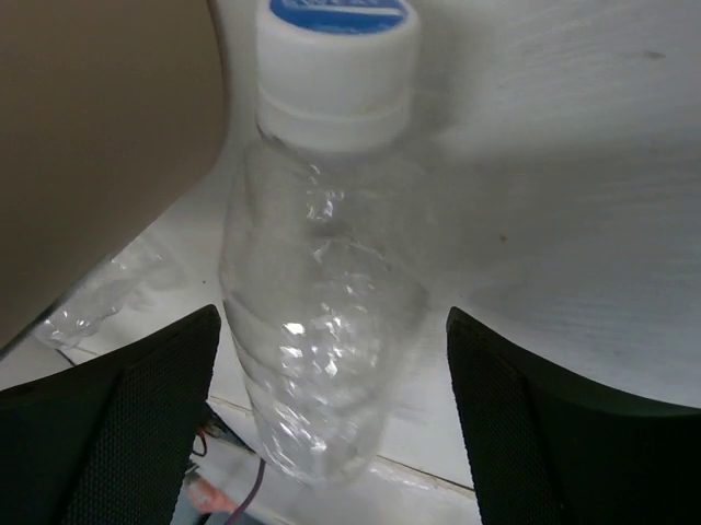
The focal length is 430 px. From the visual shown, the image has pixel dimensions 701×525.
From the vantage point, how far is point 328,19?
9.3 centimetres

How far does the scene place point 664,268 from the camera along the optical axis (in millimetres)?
115

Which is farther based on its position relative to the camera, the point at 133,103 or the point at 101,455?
the point at 133,103

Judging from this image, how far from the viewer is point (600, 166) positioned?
0.105m

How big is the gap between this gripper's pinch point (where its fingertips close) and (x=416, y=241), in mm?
40

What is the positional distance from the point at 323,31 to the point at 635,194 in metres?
0.085

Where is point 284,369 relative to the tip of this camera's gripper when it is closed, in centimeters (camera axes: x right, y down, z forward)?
(-1.9, 2.1, 1.1)

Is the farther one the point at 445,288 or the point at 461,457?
the point at 461,457

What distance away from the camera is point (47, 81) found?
8.4 centimetres

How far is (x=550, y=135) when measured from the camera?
0.349ft

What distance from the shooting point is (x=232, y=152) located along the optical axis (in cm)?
16.7

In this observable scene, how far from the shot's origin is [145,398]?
9.8 cm

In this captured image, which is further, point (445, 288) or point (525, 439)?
point (445, 288)

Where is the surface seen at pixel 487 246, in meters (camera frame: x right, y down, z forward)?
(0.044, -0.007, 0.139)

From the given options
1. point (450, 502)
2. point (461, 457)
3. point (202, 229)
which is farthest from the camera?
point (450, 502)

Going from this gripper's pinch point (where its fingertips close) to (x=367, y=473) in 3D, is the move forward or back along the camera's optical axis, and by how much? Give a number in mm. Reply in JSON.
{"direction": "forward", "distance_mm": 195}

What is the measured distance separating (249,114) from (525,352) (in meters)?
0.117

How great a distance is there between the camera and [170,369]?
0.111m

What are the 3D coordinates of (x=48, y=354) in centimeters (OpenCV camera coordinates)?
(-50.4, 14.3, 70.7)

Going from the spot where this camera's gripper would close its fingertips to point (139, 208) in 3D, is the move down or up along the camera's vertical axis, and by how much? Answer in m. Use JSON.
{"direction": "up", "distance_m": 0.034}

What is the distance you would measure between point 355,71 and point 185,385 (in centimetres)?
9.5

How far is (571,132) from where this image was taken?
10.4cm

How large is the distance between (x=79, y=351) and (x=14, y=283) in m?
0.625

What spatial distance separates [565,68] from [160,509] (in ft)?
0.467

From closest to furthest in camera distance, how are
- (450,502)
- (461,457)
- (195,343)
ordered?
(195,343) → (461,457) → (450,502)

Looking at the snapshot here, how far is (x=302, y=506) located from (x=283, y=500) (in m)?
0.046

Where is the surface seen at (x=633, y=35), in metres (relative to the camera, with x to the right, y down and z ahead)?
(0.057, -0.047, 0.086)
